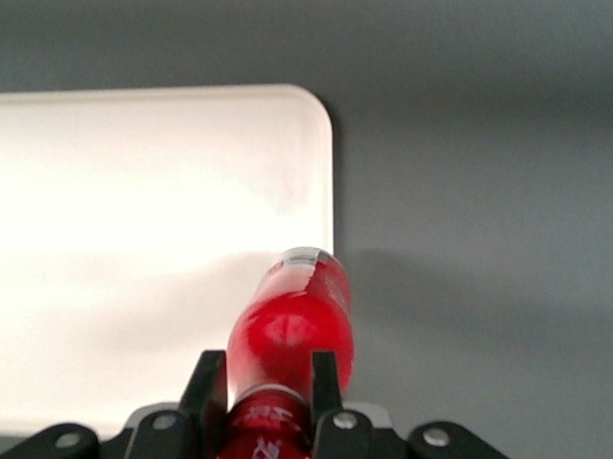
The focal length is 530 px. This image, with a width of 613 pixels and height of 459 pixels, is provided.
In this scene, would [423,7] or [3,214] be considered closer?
[423,7]

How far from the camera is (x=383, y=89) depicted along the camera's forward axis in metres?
0.380

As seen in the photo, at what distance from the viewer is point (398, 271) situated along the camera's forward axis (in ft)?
1.300

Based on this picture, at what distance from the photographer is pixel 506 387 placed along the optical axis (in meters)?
0.402

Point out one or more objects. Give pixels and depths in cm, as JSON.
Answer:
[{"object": "tray", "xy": [14, 225], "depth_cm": 40.9}]

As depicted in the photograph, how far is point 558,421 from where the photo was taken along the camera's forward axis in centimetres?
40.3

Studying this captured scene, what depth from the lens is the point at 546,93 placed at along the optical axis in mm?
374

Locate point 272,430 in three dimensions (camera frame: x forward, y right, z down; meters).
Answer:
(0.132, -0.008, 0.049)

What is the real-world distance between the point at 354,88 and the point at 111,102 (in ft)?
0.601

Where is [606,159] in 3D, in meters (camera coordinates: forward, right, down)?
(0.377, 0.214, -0.050)

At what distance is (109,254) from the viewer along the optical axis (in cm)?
40.7

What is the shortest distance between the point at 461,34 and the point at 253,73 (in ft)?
0.502

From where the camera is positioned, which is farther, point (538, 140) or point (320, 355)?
point (538, 140)

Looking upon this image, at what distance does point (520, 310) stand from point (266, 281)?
0.239 meters

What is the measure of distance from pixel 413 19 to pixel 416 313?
0.215m

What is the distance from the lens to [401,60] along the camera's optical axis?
37.7cm

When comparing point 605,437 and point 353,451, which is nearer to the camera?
point 353,451

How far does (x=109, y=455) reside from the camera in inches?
4.00
